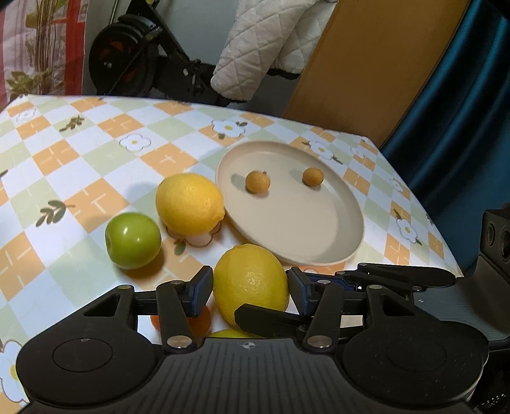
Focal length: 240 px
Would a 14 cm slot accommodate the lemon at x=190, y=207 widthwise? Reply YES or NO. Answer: YES
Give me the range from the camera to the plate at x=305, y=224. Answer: 27.9 cm
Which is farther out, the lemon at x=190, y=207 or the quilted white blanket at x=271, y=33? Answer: the quilted white blanket
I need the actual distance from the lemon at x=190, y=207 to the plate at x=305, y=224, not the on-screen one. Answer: 14.7 cm
